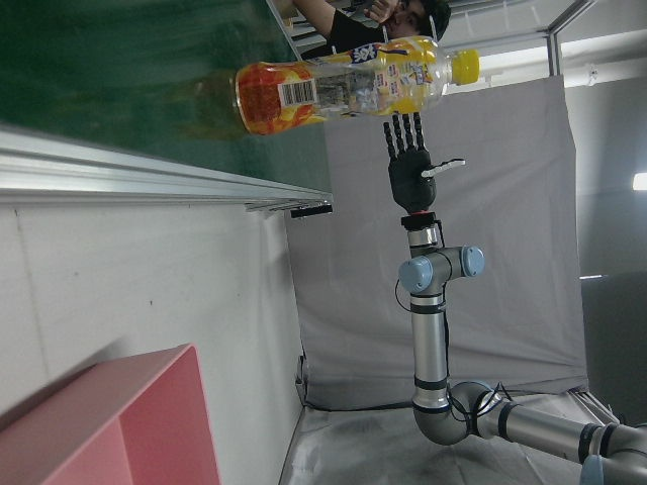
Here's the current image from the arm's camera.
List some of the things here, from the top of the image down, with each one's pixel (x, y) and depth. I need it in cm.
1. plastic drink bottle: [407, 75]; 44.6 cm
2. pink box: [144, 418]; 52.1 cm

